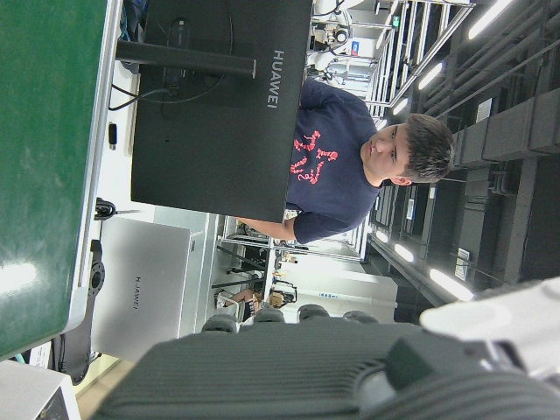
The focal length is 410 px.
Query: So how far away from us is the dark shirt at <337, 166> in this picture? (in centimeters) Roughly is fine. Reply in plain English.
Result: The dark shirt at <337, 166> appears at a camera distance of 106 centimeters.
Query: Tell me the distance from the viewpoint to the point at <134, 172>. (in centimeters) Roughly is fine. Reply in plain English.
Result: The range from the camera to the point at <134, 172> is 79 centimeters.
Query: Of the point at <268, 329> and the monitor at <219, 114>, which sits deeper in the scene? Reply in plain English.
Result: Comparing how far the point at <268, 329> and the monitor at <219, 114> are from the camera, the farther is the monitor at <219, 114>.
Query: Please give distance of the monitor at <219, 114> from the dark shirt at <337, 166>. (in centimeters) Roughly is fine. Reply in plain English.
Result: The monitor at <219, 114> and the dark shirt at <337, 166> are 41 centimeters apart.
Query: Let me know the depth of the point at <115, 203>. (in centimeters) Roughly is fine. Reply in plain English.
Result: The point at <115, 203> appears at a camera distance of 86 centimeters.
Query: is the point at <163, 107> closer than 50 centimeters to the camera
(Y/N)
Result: N
